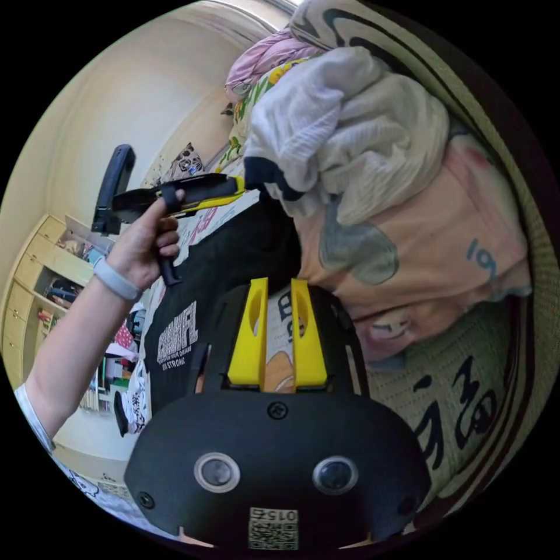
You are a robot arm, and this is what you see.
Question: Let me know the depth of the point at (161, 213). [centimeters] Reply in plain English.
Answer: From where the picture was taken, the point at (161, 213) is about 15.7 centimeters away.

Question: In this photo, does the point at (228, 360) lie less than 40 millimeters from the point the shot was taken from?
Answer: no

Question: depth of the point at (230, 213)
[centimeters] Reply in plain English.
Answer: The distance between the lens and the point at (230, 213) is 42.2 centimeters.

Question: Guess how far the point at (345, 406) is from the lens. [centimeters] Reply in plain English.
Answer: The distance from the camera to the point at (345, 406) is 4.4 centimeters.

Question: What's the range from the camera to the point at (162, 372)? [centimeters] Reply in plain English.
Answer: The point at (162, 372) sits 38.4 centimeters from the camera.

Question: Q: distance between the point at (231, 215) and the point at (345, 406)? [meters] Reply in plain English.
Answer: The real-world distance between the point at (231, 215) and the point at (345, 406) is approximately 0.461 meters.

